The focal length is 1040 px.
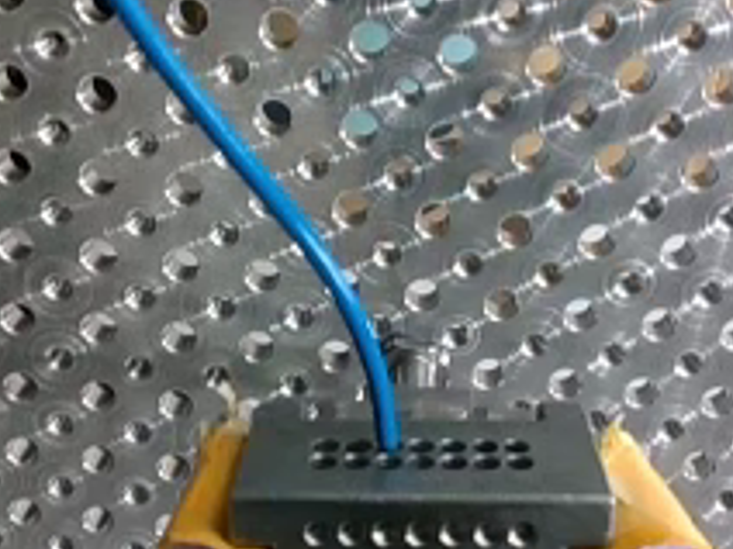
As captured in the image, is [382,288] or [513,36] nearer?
[513,36]

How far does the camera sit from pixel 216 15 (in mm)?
235

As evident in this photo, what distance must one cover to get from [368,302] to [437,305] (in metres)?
0.017

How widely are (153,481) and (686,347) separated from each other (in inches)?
5.79

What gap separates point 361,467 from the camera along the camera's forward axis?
12.5 cm

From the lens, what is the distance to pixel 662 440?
274mm

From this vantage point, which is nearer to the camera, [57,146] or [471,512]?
[471,512]

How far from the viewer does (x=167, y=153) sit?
9.77 inches

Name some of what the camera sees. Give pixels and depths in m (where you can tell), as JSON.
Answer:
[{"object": "thin blue cable", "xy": [240, 153]}, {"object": "dark grey rectangular connector", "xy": [423, 474], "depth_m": 0.122}]

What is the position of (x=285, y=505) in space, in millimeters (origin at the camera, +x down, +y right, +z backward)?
(27, -9, -120)

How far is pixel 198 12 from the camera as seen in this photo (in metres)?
0.237

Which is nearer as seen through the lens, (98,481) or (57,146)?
(57,146)

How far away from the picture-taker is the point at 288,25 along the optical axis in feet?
0.773

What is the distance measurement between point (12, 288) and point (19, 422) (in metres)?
0.040

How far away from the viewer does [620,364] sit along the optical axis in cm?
26.5

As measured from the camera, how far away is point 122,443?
0.282 m

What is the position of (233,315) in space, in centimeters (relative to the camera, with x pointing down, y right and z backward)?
(1.1, -3.4, -26.5)

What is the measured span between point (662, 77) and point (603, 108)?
1.5 cm
